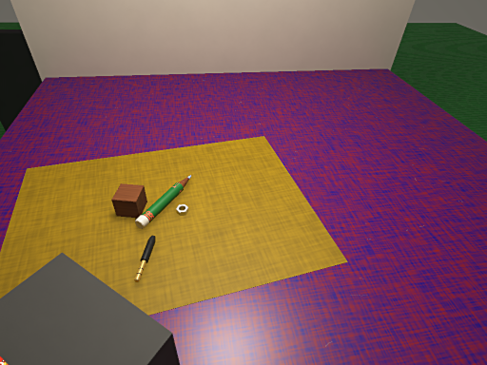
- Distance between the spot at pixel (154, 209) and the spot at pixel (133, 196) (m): 0.036
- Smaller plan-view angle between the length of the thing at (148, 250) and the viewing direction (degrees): 2
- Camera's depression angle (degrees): 41
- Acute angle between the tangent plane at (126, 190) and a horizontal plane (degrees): 0
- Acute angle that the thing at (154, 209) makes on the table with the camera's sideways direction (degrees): 62
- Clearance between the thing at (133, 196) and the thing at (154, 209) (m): 0.005
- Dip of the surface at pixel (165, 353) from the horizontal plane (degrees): 90
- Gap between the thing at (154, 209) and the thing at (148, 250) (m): 0.020
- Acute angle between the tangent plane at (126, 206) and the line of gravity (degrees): 0
